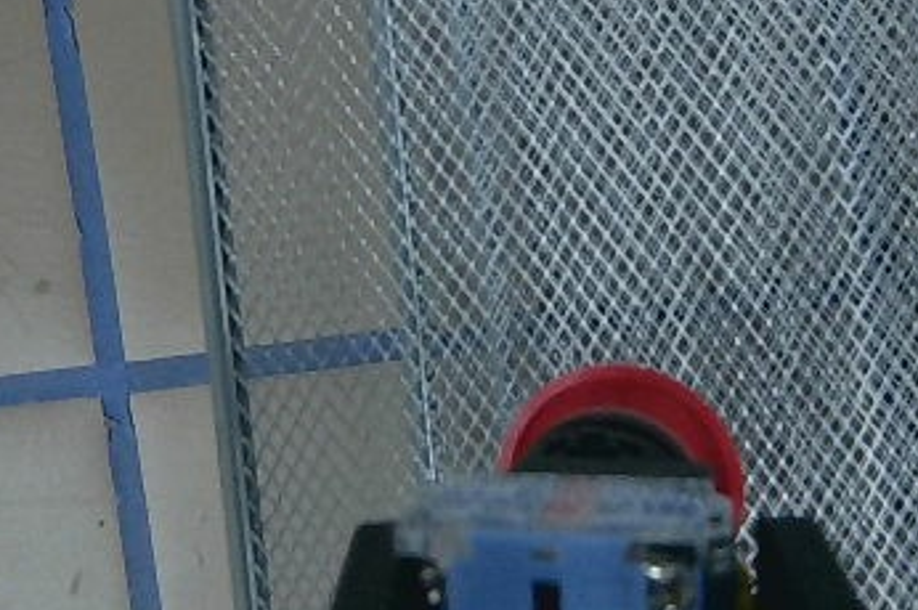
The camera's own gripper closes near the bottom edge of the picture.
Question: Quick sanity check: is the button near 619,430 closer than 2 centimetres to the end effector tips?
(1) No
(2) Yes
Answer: (1) No

